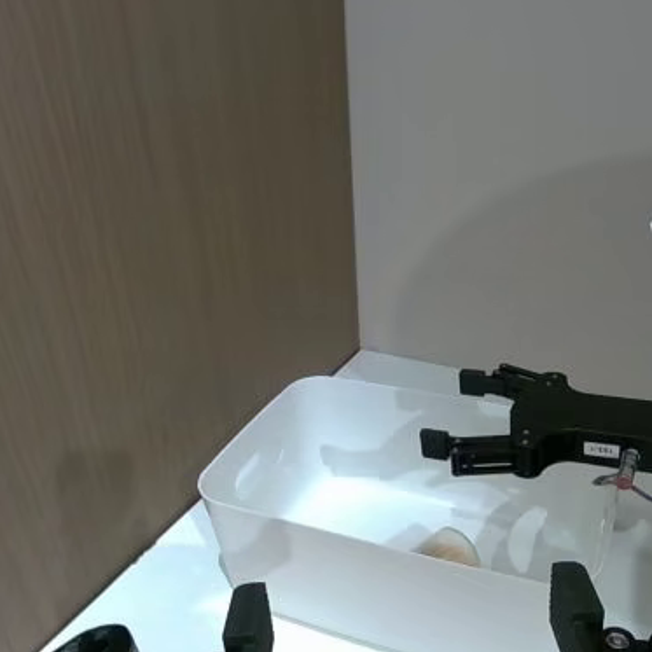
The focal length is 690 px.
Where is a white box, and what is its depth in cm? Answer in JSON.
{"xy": [322, 497], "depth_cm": 67.4}
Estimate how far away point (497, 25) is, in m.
0.698
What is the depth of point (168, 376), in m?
0.613
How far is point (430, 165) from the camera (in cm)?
80.1
